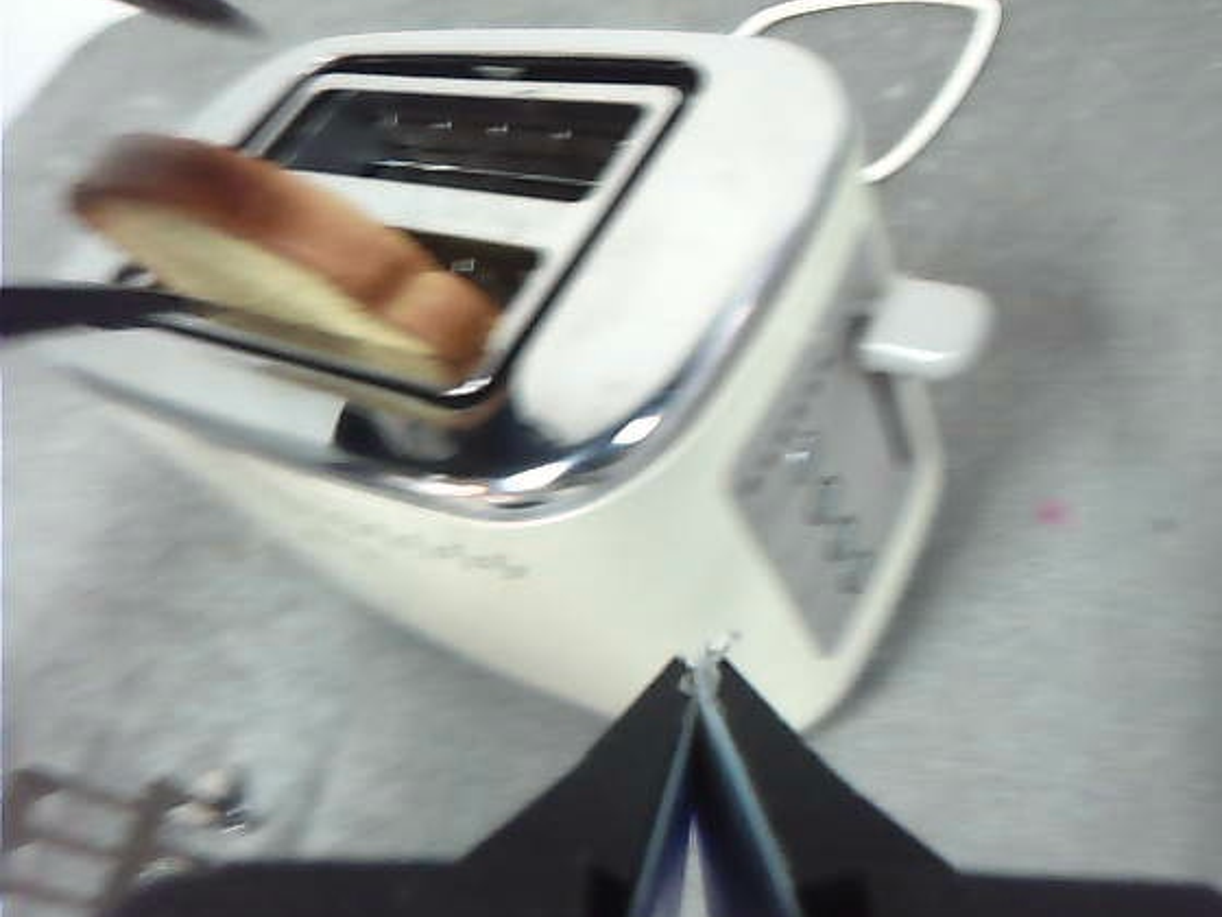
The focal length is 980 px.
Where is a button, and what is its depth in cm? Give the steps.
Location: (930, 326)
Edge pixels: (872, 319), (985, 343)
Size in pixels = √((985 - 872)² + (343 - 319)²) = 116 px
Actual size ≈ 3.0 cm
Depth = focal length × actual size / size in pixels = 980 × 3.0 / 116 = 25.3 cm
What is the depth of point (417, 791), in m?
0.385
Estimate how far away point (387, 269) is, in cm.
22.4
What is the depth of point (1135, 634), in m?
0.327
